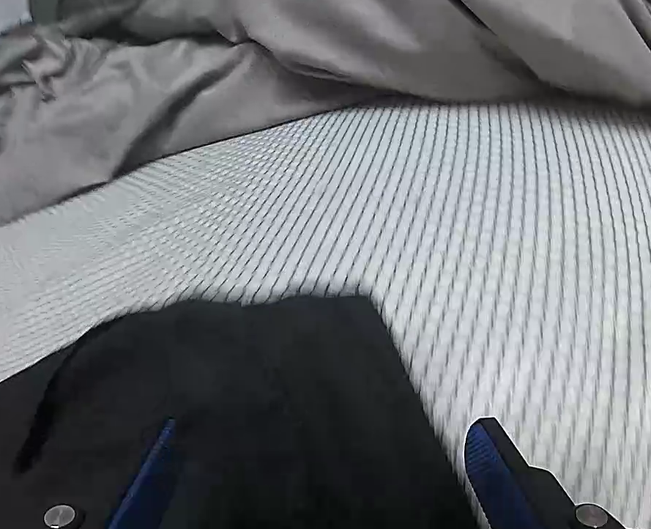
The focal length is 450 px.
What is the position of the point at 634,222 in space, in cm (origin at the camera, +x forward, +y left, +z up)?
(20.9, -17.0, 2.7)

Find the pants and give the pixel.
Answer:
(231, 392)

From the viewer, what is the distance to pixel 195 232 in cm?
30.2

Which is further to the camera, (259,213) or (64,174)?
(64,174)

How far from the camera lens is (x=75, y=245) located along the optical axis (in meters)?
0.34

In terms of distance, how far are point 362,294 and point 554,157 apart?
6.22 inches

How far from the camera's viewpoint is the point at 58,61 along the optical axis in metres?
0.40

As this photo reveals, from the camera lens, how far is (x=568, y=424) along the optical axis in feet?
0.50

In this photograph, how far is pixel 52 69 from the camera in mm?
401

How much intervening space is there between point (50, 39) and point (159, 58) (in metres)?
0.19

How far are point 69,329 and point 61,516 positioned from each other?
0.24 metres

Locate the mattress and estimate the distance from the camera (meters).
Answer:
(597, 282), 0.191 meters

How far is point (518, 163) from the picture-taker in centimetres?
26.7

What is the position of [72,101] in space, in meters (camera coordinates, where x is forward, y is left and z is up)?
(0.390, 0.253, 0.171)

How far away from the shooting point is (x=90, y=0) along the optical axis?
392 mm

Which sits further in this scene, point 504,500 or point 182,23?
point 182,23

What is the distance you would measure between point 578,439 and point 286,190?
9.14 inches

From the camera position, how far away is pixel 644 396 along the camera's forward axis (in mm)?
148

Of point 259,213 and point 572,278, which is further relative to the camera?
point 259,213
